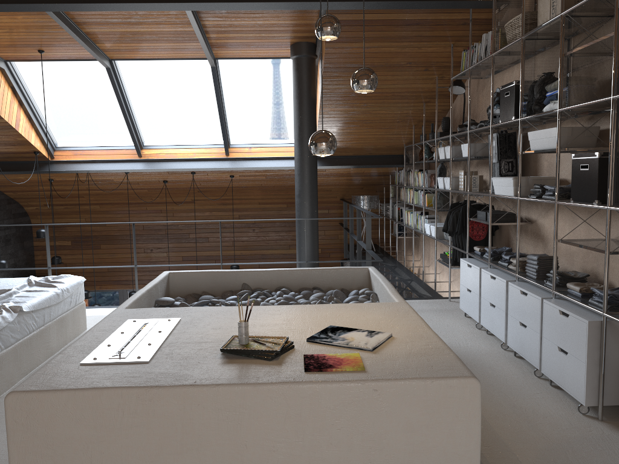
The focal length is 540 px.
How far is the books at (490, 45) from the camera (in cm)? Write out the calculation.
Endpoints: (491, 30), (489, 55)
True span ≈ 22.2 cm
Span in the image = √((491 - 489)² + (55 - 30)²) = 25 px
Distance from the camera = focal length × true span / span in the image = 540 × 22.2 / 25 = 479.5 cm
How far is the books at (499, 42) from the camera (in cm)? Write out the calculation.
Endpoints: (502, 27), (489, 54)
True span ≈ 26.0 cm
Span in the image = √((502 - 489)² + (54 - 27)²) = 30 px
Distance from the camera = focal length × true span / span in the image = 540 × 26.0 / 30 = 468.0 cm
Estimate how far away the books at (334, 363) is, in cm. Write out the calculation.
Endpoints: (304, 362), (362, 362)
True span ≈ 25.2 cm
Span in the image = 362 - 304 = 58 px
Distance from the camera = focal length × true span / span in the image = 540 × 25.2 / 58 = 234.6 cm
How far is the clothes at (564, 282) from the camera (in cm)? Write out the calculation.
Endpoints: (544, 282), (586, 282)
True span ≈ 28.5 cm
Span in the image = 586 - 544 = 42 px
Distance from the camera = focal length × true span / span in the image = 540 × 28.5 / 42 = 366.4 cm
